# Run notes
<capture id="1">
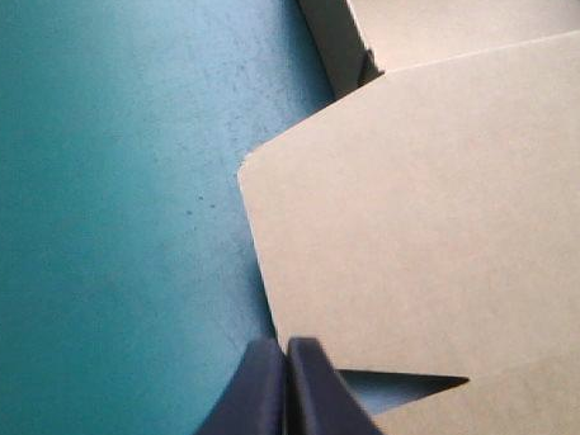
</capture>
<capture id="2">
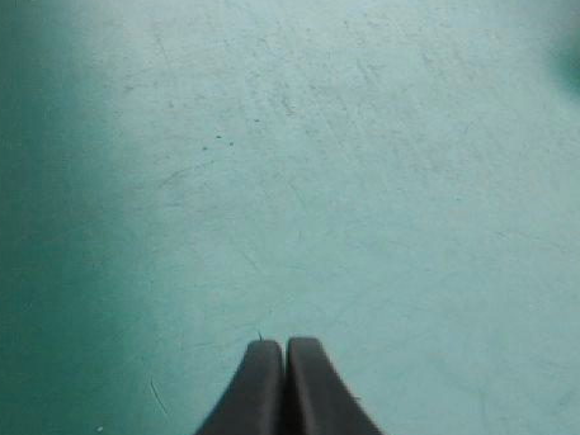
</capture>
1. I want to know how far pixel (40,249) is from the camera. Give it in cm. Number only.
32.8
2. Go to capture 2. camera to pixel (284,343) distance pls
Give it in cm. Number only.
29.8
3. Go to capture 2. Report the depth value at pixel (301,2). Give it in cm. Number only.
50.3
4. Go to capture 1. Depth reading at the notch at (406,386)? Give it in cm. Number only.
37.6
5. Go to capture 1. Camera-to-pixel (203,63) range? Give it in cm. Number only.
47.5
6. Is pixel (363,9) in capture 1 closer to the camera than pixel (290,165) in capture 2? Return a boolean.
false
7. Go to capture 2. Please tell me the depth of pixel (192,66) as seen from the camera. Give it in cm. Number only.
44.0
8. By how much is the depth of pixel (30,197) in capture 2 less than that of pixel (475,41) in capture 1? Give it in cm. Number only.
13.9
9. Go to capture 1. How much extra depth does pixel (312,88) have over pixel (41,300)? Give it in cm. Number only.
7.4
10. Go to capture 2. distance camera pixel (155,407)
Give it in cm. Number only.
27.5
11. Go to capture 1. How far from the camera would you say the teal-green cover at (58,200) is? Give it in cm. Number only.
42.4
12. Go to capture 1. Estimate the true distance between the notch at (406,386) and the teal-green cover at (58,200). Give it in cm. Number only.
25.6
